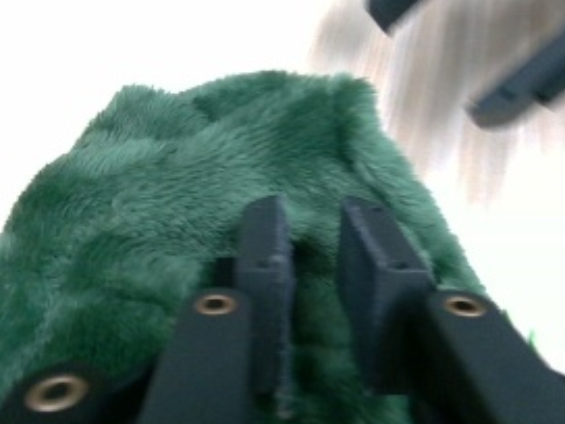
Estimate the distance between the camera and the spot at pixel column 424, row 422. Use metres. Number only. 0.072
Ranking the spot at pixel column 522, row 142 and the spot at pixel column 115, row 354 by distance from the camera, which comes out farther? spot at pixel column 522, row 142
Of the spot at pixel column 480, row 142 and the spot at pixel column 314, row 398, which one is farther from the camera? spot at pixel column 480, row 142
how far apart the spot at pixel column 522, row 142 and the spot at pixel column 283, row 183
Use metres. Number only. 0.146
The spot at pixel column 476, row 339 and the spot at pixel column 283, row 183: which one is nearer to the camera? spot at pixel column 476, row 339
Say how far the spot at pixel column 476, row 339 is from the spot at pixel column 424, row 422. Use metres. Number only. 0.018
